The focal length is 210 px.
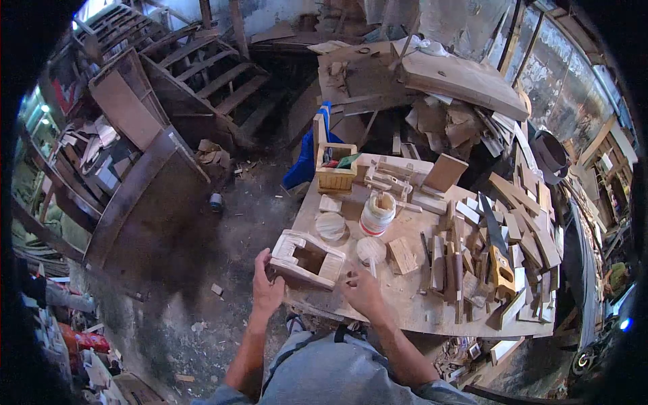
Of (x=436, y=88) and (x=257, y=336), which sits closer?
(x=257, y=336)

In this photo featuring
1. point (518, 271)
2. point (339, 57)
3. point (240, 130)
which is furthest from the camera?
point (240, 130)

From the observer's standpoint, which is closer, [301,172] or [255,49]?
[301,172]

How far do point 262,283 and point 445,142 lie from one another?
968 mm

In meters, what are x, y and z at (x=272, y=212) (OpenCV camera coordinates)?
(-0.458, 0.027, 1.629)

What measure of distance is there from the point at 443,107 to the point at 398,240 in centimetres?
68.2

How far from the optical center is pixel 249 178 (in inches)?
70.44

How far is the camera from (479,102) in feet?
2.161

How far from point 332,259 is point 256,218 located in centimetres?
126.2

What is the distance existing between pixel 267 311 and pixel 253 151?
1757mm

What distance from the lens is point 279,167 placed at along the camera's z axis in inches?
74.47

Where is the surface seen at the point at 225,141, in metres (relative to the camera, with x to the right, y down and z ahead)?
(-0.940, -0.611, 1.638)

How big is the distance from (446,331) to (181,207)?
180.0 cm

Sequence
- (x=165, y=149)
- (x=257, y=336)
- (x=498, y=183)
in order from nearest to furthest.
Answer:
(x=257, y=336)
(x=498, y=183)
(x=165, y=149)

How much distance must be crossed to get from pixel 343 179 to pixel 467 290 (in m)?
0.479

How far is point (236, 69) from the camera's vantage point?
184.9cm

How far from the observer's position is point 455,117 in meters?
0.773

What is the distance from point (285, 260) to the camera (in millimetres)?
445

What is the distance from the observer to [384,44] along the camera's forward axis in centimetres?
136.4

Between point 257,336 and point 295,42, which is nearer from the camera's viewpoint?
point 257,336

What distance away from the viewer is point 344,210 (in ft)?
2.029

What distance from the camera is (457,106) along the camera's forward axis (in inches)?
29.07

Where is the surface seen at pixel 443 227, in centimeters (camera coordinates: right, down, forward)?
(37.3, 5.9, 60.3)
